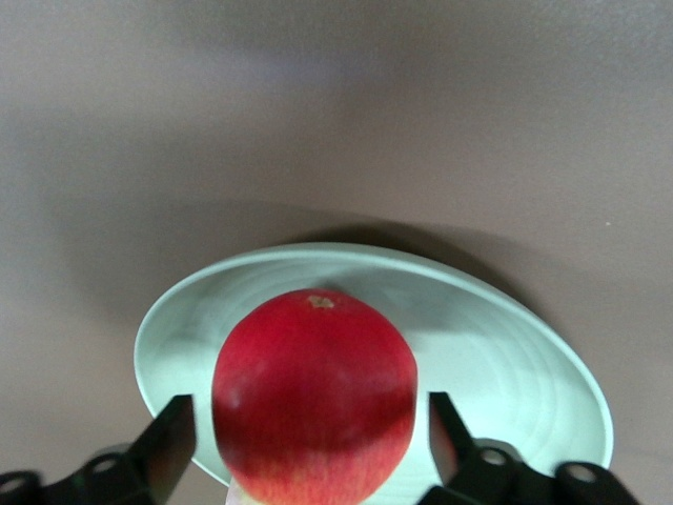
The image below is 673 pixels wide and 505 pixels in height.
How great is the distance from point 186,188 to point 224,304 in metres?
0.054

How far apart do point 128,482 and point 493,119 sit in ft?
0.460

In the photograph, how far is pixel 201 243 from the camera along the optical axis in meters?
0.177

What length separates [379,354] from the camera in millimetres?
139

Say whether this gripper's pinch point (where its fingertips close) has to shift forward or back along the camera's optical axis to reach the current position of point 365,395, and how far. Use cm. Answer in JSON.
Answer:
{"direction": "back", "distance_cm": 3.2}

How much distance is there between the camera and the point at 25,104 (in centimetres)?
15.6

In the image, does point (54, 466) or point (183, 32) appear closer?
point (183, 32)

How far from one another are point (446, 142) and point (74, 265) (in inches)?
7.38

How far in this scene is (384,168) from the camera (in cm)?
14.0

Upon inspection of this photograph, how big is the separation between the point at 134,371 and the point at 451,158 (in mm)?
225

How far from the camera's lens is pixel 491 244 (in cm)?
14.8

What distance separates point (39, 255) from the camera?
0.668 ft

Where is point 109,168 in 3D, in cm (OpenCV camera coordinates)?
(-9.3, -3.5, 16.5)

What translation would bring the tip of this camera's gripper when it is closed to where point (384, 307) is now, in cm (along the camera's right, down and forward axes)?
(3.0, -3.8, 0.6)

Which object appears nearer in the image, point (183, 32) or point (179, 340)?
point (183, 32)

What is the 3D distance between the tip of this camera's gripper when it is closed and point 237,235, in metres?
0.075

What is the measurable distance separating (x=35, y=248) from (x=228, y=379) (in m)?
0.139

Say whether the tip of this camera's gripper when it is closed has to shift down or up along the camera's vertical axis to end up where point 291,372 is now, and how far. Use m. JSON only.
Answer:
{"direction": "up", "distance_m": 0.022}

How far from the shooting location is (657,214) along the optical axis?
5.10 inches

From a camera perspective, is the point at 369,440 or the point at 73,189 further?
the point at 73,189

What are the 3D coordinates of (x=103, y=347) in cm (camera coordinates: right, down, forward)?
(-14.0, 5.5, 23.9)

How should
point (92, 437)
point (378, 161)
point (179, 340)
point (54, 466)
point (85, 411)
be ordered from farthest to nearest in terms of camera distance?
point (54, 466), point (92, 437), point (85, 411), point (179, 340), point (378, 161)

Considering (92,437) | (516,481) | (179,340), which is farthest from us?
(92,437)

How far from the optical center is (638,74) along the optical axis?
4.33 inches

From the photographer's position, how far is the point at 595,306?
0.153 metres

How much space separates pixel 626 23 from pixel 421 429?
190mm

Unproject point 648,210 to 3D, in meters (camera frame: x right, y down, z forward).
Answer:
(0.100, -0.014, 0.130)
